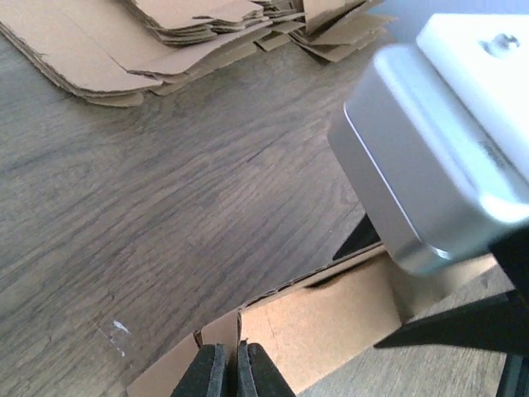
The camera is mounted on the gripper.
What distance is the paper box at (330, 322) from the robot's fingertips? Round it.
approx 2 inches
